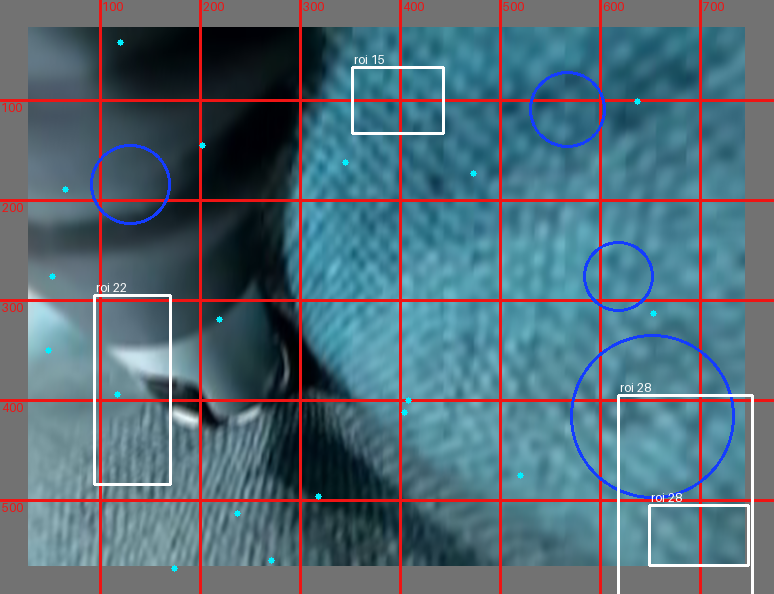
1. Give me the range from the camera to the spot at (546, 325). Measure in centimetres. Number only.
7.9
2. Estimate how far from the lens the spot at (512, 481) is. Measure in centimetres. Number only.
8.8
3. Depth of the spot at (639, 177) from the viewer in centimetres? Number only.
7.0
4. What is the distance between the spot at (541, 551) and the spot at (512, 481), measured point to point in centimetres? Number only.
1.1
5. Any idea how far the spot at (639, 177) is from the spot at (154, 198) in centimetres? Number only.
5.9
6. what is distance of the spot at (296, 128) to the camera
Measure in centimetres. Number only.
7.5
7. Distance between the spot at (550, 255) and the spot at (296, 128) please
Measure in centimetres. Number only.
3.5
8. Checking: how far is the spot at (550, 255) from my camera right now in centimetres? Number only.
7.6
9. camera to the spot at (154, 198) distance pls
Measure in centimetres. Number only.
7.8
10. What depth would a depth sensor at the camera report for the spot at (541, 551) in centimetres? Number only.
9.0
